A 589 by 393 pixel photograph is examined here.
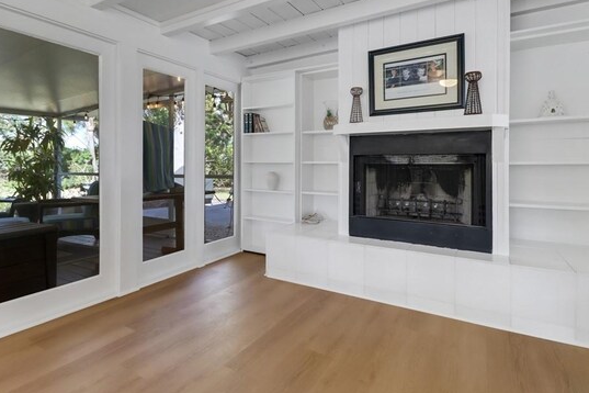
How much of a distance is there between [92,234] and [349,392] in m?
2.26

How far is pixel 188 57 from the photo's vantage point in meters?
3.45

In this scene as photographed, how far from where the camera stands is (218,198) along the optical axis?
4033 mm

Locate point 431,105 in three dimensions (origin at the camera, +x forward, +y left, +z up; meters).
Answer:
(2.89, -1.14, 0.76)

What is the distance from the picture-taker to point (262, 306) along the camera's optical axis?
2724mm

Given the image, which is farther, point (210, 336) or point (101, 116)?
point (101, 116)

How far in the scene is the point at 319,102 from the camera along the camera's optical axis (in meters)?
4.07

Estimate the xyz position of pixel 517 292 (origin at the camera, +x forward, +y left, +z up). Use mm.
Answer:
(2440, -1511, -650)

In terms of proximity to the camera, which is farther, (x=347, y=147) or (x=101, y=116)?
(x=347, y=147)

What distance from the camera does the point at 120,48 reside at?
9.10 ft

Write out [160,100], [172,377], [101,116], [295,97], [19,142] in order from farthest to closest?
[295,97] → [160,100] → [101,116] → [19,142] → [172,377]

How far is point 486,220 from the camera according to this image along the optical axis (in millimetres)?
2755

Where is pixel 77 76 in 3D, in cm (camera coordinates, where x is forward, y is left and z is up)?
(253, 171, 94)

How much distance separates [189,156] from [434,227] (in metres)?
2.48

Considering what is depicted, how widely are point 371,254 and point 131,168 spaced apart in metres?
2.23

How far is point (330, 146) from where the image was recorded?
399 cm

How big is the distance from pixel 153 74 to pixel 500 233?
10.8 feet

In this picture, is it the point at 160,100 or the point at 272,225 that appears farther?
the point at 272,225

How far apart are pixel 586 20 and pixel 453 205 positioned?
1.61 m

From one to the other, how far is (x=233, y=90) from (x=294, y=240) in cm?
209

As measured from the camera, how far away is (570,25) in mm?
2600

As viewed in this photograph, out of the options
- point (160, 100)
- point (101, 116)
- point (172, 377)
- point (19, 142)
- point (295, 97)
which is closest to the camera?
point (172, 377)

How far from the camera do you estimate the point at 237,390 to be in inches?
67.6
